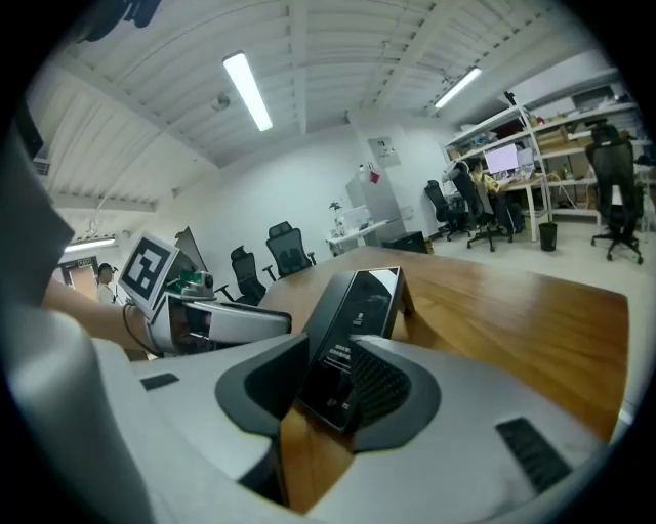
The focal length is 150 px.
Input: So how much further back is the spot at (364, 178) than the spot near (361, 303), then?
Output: ~5.7ft.
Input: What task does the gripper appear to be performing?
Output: Grasping a dark, boxy object on a table.
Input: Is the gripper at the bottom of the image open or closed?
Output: The gripper is partly open, with its two jaws on either side of a dark object.
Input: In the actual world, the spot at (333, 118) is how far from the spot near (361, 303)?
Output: ~10.9ft.
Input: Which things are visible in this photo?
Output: The photo shows gripper jaws, a dark boxy object, a wooden table, a second device bearing a black-and-white square marker, office chairs, shelves, a monitor, people and ceiling lights.
